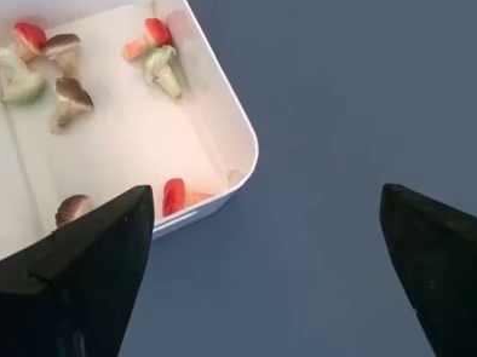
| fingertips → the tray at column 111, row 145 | 186 mm. |
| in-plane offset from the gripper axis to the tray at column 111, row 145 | Left 92 mm / down 44 mm. |
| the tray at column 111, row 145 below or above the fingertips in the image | Above. |
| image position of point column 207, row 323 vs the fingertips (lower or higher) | Lower. |
